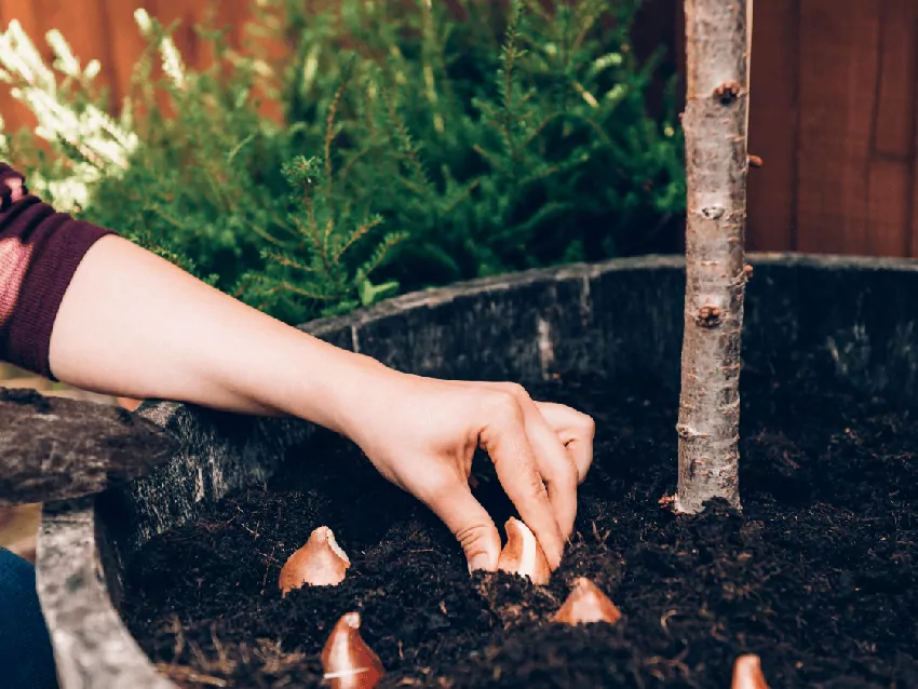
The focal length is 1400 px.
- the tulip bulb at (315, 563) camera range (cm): 77.0
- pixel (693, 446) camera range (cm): 78.5
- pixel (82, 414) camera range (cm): 71.7
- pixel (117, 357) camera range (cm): 82.4
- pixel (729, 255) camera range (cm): 74.2
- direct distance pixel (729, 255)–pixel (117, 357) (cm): 35.9
